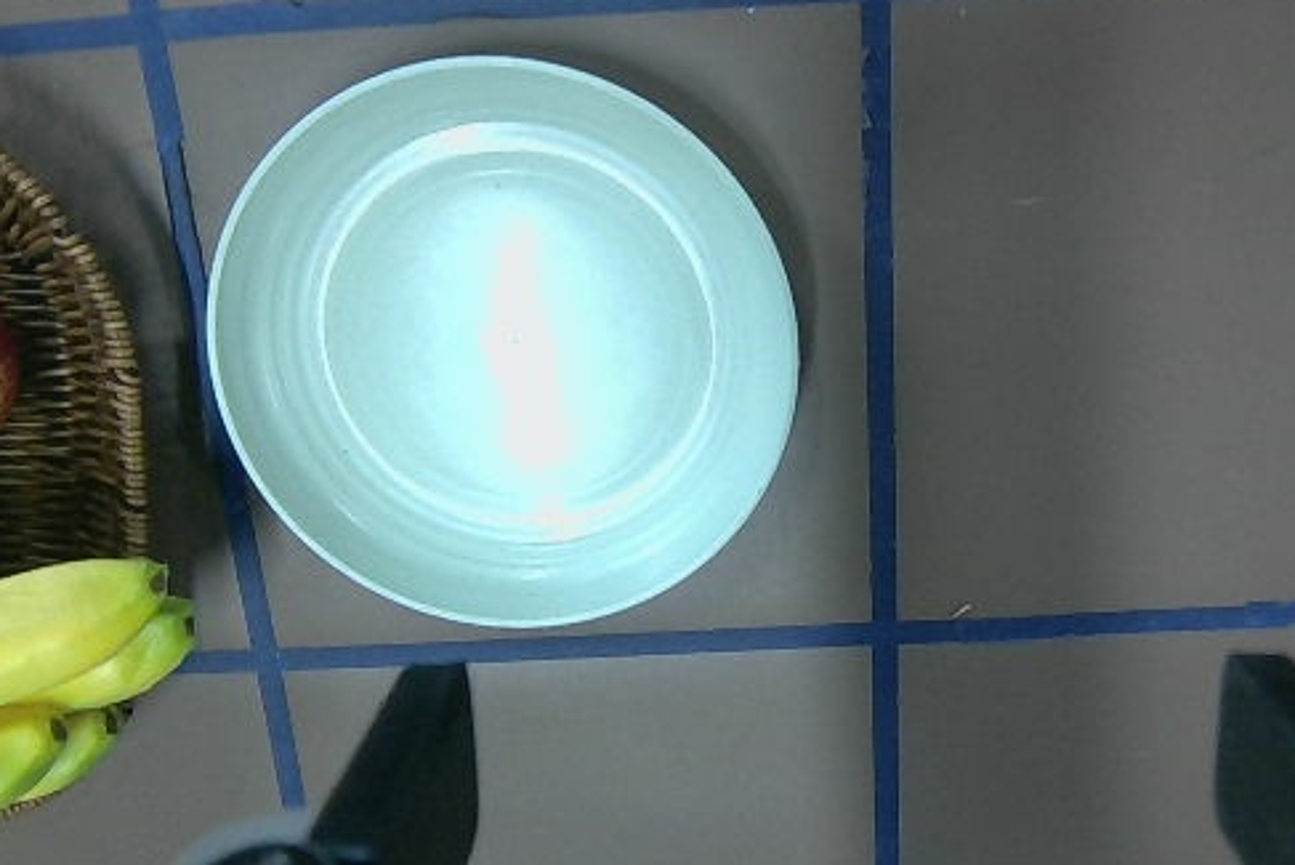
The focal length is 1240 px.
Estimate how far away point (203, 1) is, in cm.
40.2
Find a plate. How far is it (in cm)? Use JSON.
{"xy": [506, 331], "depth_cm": 42.8}
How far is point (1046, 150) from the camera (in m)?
0.42
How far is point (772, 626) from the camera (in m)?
0.47
